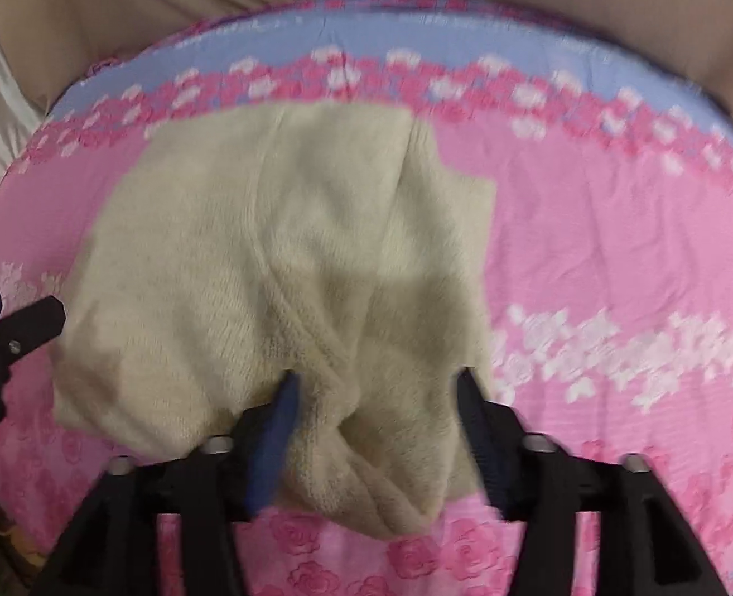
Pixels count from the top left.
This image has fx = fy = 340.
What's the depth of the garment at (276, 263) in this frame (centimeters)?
15.4 centimeters or so.
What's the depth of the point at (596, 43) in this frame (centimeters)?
35.2 centimeters or so.
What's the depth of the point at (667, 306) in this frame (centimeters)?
20.0 centimeters or so.
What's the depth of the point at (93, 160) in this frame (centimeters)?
28.5 centimeters or so.
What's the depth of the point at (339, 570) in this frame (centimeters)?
15.6 centimeters or so.
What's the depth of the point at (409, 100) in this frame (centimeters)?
29.1 centimeters or so.
